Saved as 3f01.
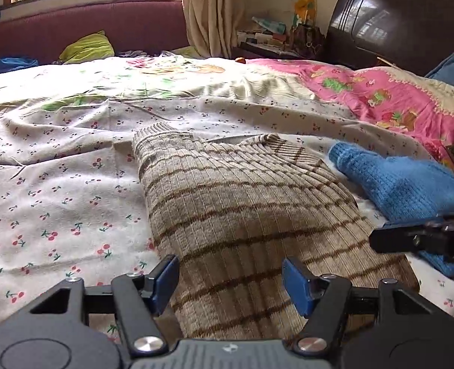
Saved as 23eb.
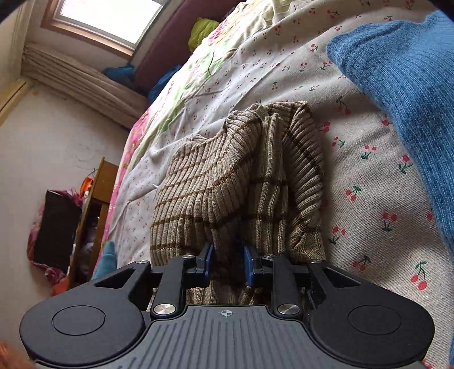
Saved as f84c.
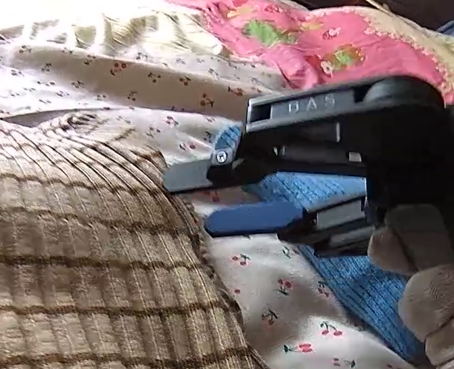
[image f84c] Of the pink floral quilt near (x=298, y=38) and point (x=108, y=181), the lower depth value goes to point (x=108, y=181).
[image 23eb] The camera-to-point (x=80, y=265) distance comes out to 1151 mm.
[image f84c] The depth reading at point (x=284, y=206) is 275 mm.
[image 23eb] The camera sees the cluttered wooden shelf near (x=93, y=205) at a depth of 1378 mm.
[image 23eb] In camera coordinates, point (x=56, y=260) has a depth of 1244 mm.
